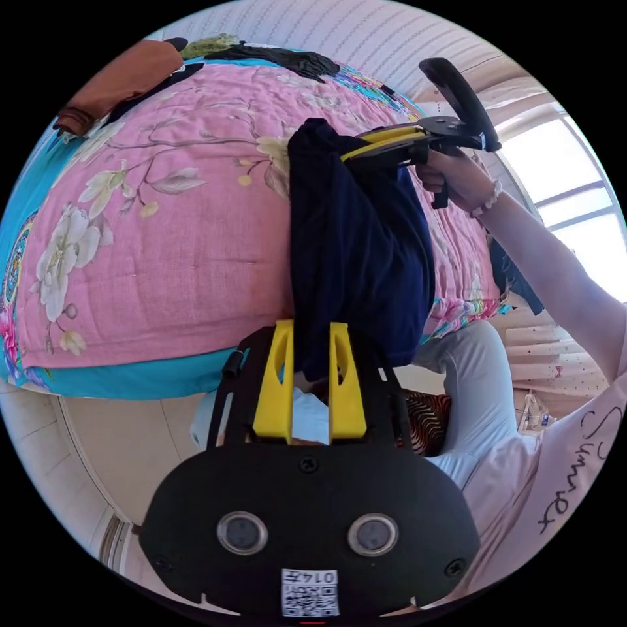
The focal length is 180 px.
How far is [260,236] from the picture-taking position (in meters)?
0.105

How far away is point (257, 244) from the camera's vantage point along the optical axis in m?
0.106

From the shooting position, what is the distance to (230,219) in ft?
0.309

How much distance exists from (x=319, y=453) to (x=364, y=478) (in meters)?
0.016

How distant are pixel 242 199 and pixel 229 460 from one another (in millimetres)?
130

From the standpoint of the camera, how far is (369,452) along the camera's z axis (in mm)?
48

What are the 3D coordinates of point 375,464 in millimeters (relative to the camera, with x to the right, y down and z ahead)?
(18, 45, 44)

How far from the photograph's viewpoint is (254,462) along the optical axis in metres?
0.045

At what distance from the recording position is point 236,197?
3.60 inches

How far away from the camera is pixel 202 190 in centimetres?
7.8

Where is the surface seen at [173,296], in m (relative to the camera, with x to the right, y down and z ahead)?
(-0.090, -0.014, 0.093)

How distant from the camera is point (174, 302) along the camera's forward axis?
0.307 ft

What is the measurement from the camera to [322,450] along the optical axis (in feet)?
0.160

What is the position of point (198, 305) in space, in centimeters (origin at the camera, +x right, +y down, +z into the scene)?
(-7.3, -0.9, 10.0)
